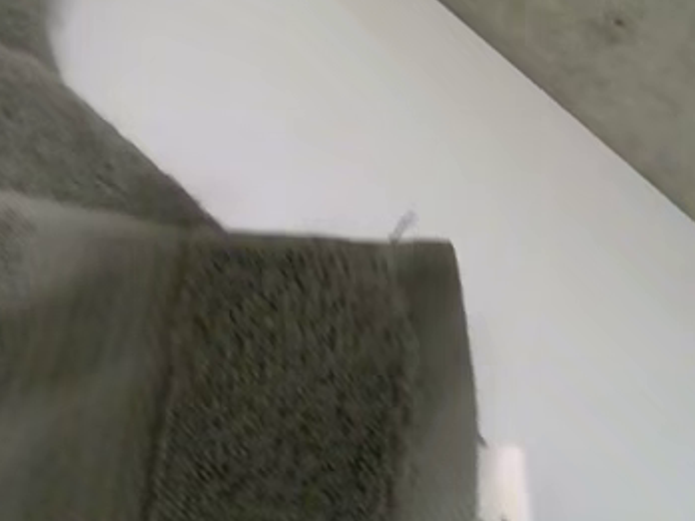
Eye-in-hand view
From where the camera is, is the point at <672, 286> the more distant one compared to the point at <536, 26>? no
Tell me the distance from the viewpoint to the point at <656, 28>. A rough figure will do. 60 centimetres
is the point at <632, 252> further away than 20 centimetres from cam yes
Estimate the distance between the camera and the point at <640, 192>. A rough figure will do. 61 centimetres
How far does the point at <564, 40> lie from the point of view of this shot? A rough figure will do. 64 centimetres
